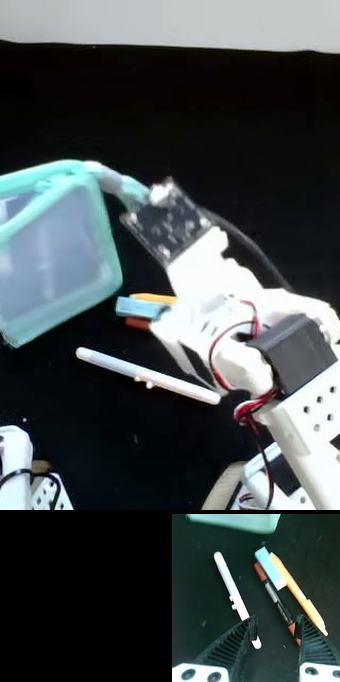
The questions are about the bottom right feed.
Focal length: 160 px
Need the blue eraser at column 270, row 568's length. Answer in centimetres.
~7 cm
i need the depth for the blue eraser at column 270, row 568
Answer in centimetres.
~24 cm
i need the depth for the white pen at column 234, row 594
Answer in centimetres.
~24 cm
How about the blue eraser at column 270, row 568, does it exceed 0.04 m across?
No
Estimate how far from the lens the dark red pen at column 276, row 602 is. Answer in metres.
~0.25 m
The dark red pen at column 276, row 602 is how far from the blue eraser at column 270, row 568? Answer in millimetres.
~53 mm
